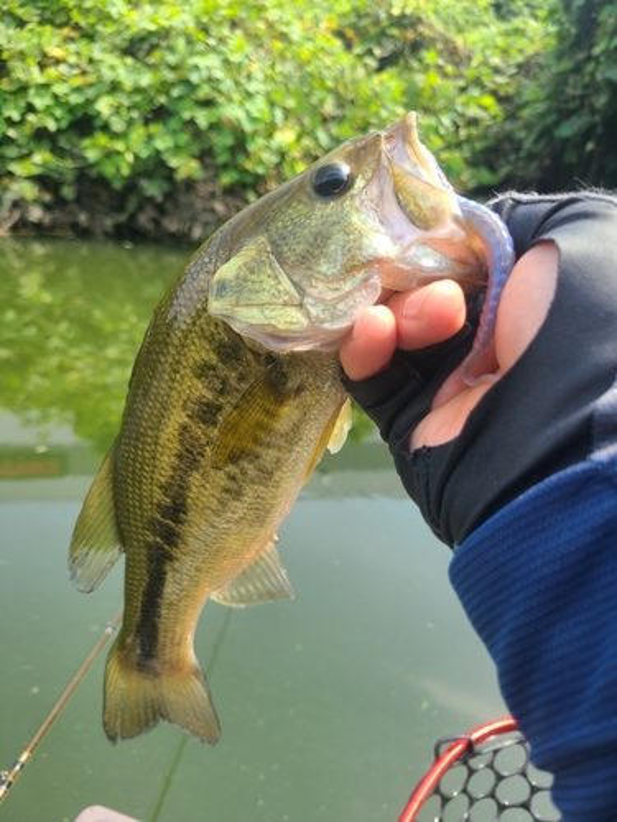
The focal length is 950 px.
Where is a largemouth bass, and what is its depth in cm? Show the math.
Position in the image: (247, 406)
Edge pixels: (104, 727), (410, 115)
Apparent size = √((410 − 104)² + (727 − 115)²) = 684 px
True size ≈ 26.1 cm
Distance from the camera = focal length × true size / apparent size = 950 × 26.1 / 684 = 36.2 cm
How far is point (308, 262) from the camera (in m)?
0.337
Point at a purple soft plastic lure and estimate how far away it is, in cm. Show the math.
Position in the image: (496, 277)
Edge pixels: (482, 382), (491, 211)
Apparent size = √((491 − 482)² + (382 − 211)²) = 171 px
True size ≈ 5.3 cm
Distance from the camera = focal length × true size / apparent size = 950 × 5.3 / 171 = 29.4 cm
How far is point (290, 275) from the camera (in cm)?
34.0
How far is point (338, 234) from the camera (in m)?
0.332
